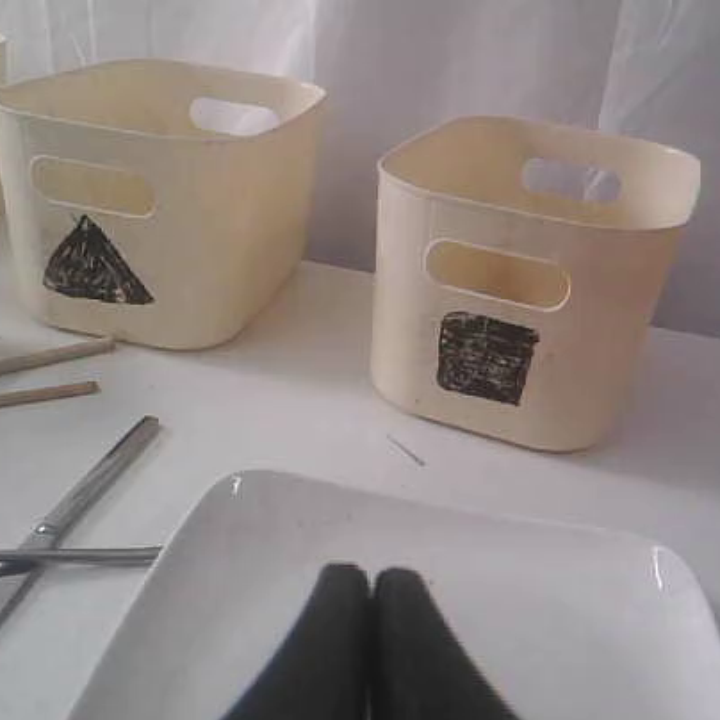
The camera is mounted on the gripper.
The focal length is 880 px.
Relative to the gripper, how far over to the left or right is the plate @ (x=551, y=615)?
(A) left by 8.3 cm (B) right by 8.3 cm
(B)

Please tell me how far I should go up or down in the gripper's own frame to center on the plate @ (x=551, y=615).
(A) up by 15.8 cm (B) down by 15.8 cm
(B)

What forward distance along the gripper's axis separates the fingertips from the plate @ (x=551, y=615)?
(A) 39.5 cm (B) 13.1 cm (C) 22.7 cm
(C)

